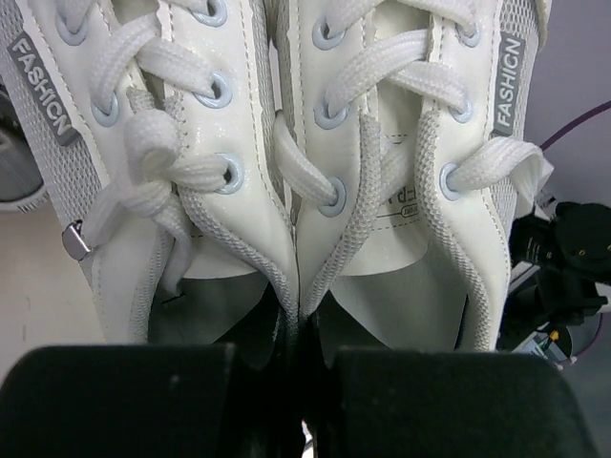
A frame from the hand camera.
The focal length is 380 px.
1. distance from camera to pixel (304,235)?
10.0 cm
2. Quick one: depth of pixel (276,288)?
9.9 cm
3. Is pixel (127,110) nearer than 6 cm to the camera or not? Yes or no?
no
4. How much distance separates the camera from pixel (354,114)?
9.0 cm
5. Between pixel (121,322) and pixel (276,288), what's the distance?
4.4 cm
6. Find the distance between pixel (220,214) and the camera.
8.7 cm
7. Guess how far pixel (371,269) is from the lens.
10.3 cm
